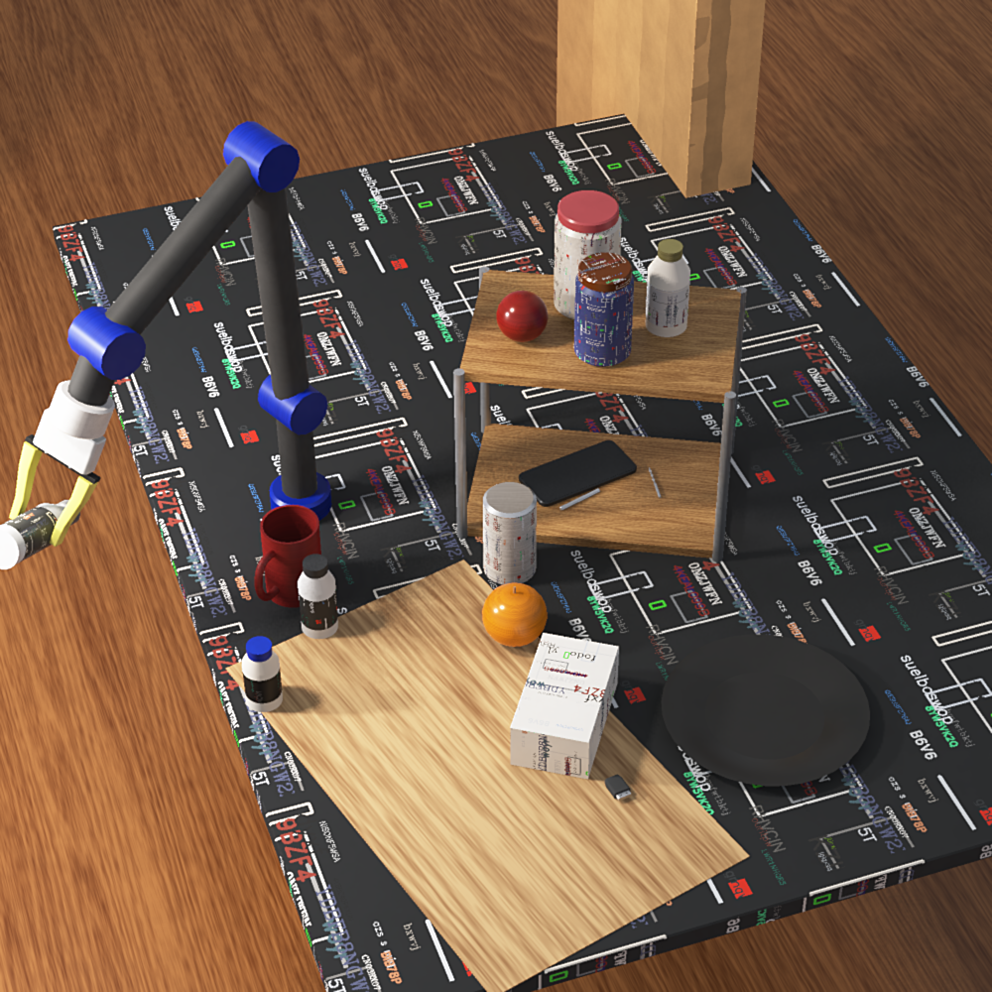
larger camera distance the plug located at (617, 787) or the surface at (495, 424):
The surface at (495, 424)
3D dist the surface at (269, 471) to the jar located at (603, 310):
0.57 m
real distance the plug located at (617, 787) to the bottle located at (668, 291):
0.61 m
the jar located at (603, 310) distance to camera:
2.76 m
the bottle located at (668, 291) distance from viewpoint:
2.82 m
